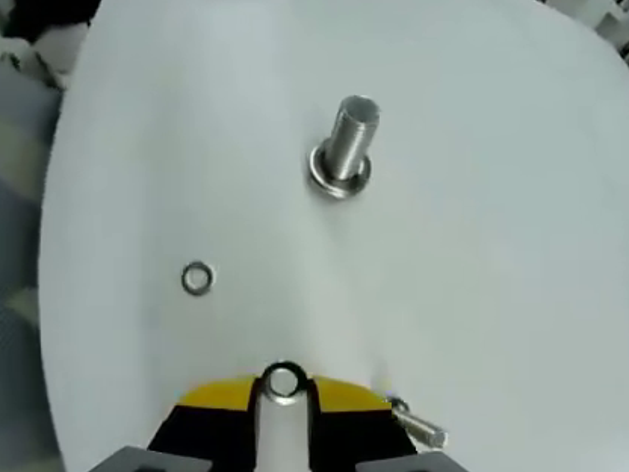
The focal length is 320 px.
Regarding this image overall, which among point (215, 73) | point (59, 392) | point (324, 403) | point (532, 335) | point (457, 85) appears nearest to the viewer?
point (324, 403)

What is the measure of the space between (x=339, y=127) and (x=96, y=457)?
0.760ft

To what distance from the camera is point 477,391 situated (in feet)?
0.55

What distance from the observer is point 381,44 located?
24.8cm

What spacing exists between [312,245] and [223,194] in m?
0.06

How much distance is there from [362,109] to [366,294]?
3.85 inches

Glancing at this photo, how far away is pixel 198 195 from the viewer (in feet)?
0.60

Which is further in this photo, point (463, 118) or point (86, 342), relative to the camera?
point (463, 118)

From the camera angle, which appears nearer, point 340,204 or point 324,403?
point 324,403

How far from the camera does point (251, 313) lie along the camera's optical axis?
0.17 metres

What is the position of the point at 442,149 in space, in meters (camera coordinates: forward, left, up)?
(0.217, -0.095, 0.063)

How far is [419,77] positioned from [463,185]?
0.10m

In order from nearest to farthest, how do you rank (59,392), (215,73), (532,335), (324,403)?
(324,403), (59,392), (532,335), (215,73)

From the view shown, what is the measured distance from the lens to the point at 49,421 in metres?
0.13

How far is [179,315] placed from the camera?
15.9 cm

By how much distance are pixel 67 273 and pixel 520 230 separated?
1.032 feet

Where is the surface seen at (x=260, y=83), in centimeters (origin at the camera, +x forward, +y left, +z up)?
(21.5, 3.7, 11.2)

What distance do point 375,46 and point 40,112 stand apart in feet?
0.98

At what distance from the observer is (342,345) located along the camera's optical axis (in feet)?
0.54

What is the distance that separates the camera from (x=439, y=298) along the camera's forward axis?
0.18m

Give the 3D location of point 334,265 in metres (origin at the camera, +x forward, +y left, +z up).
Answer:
(0.179, -0.012, -0.016)

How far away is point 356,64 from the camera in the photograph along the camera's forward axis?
0.23 m

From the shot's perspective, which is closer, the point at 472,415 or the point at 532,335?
the point at 472,415
